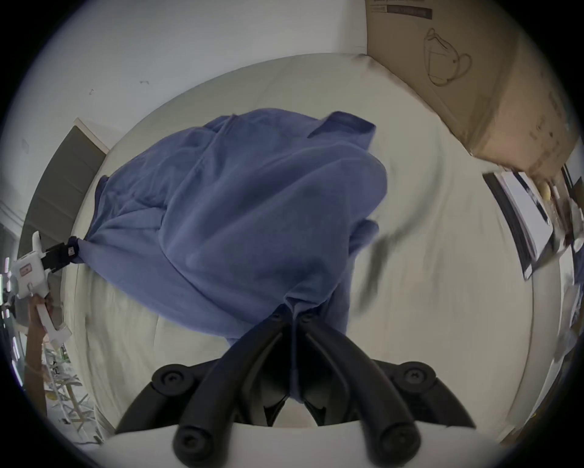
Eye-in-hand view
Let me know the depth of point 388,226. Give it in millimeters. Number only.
133
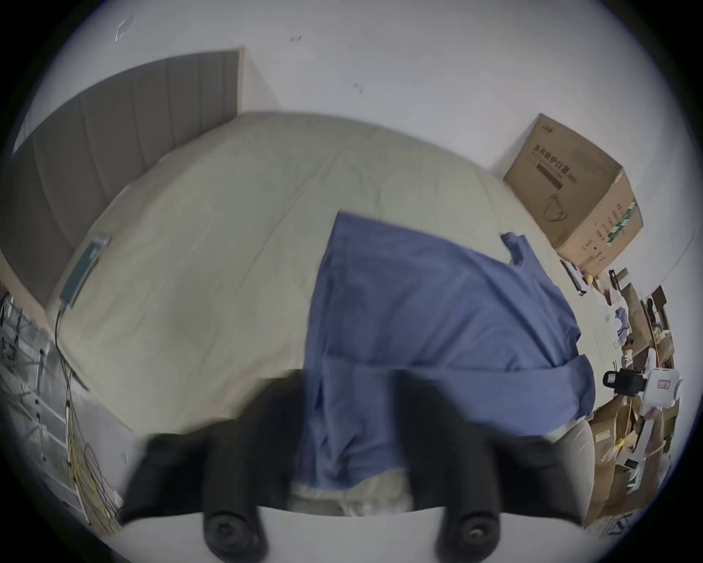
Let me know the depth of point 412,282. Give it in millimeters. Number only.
229
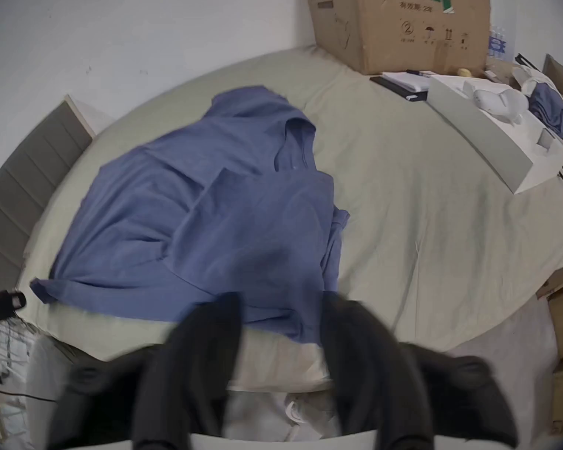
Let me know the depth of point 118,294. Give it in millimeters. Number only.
216
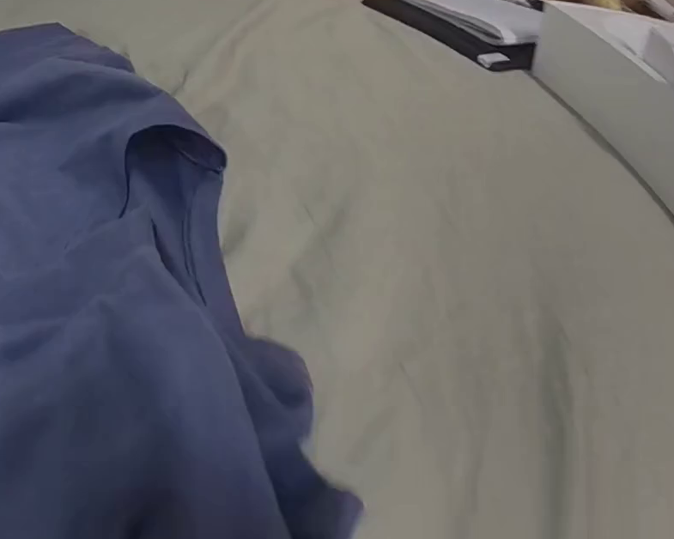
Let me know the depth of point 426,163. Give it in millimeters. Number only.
272
